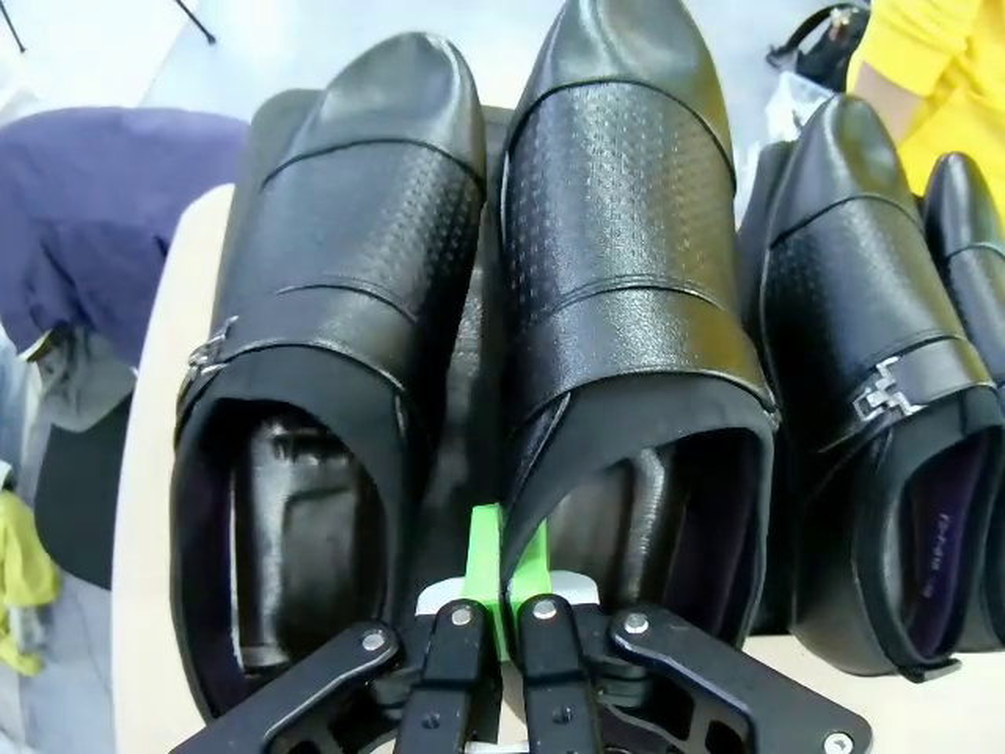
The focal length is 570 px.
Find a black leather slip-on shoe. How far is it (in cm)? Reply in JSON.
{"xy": [639, 404], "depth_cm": 11.1}
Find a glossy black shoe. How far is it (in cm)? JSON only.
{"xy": [891, 415], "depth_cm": 17.2}
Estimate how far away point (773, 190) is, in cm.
24.8
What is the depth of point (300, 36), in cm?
148.7
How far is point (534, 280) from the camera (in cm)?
13.7
